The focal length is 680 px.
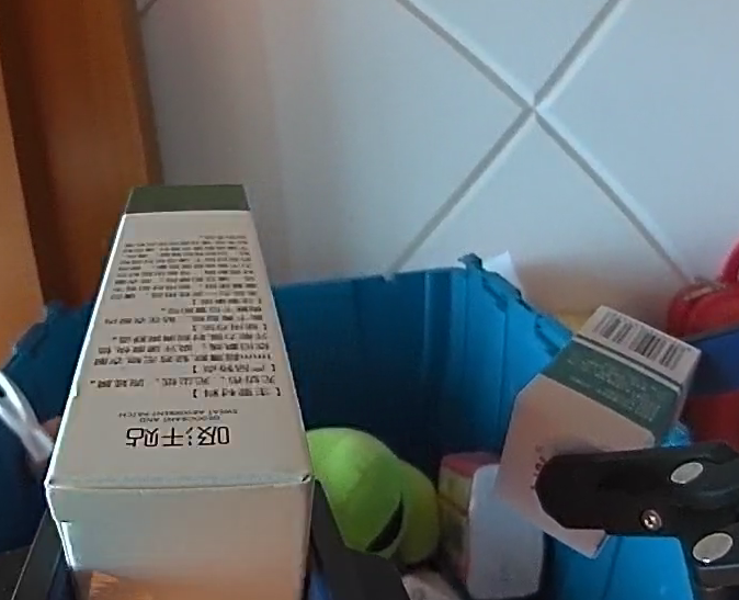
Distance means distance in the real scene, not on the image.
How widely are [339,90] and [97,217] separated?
0.301m

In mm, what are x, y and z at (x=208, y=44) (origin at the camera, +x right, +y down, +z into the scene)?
(-169, -290, 709)

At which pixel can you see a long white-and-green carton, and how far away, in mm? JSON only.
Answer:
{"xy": [177, 382], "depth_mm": 99}

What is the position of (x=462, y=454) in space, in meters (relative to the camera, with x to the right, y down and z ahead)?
(0.076, 0.119, 0.519)

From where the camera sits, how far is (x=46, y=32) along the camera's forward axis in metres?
0.592

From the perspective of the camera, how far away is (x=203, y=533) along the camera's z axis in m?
0.086

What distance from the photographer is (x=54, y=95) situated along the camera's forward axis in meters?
0.614

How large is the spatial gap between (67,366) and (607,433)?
0.498m

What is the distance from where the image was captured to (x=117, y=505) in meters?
0.080

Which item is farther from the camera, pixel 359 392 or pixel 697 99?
pixel 697 99

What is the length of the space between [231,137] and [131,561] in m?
0.702

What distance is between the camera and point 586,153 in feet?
2.502

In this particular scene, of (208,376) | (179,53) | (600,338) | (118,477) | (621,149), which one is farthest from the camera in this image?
(621,149)

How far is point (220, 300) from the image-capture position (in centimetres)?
12.6

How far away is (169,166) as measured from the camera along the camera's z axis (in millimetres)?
745

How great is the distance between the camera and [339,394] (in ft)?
2.118

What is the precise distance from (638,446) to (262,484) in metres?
0.103

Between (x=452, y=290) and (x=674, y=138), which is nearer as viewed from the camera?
(x=452, y=290)
